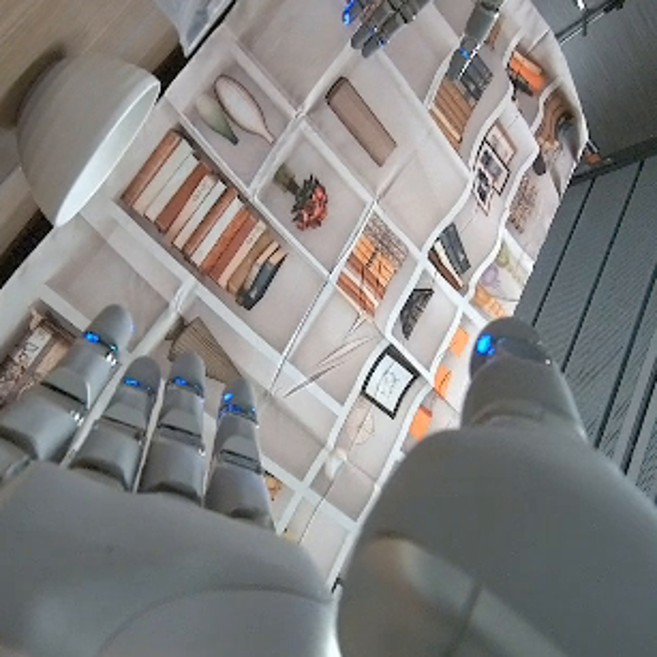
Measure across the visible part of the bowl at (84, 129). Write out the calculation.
True size ≈ 11.2 cm
Opposite edges: (30, 191), (118, 60)
Size in the image = √((118 − 30)² + (191 − 60)²) = 158 px
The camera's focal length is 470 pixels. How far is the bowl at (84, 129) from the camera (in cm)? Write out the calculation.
Distance from the camera = focal length × true size / size in the image = 470 × 11.2 / 158 = 33.3 cm
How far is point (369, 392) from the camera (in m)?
0.902
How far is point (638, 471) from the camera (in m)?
1.383
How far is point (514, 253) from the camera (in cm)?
109.1
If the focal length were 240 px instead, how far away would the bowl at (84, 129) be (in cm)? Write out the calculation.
Distance from the camera = focal length × true size / size in the image = 240 × 11.2 / 158 = 17.0 cm
